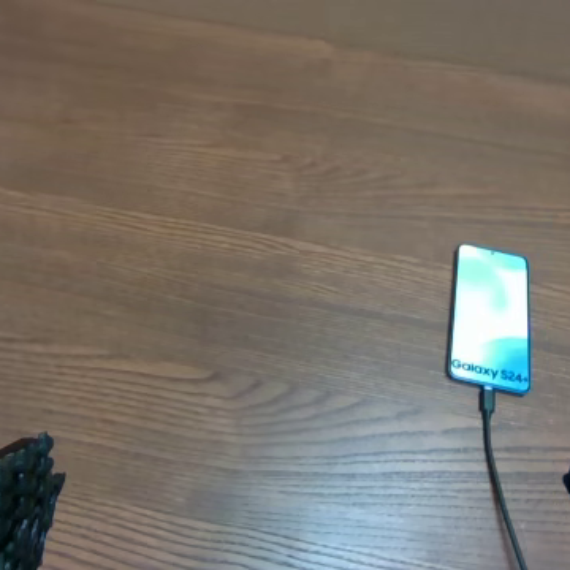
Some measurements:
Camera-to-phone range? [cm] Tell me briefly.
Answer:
Around 49.9 centimeters.
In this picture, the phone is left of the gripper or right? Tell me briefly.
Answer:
Looks like right.
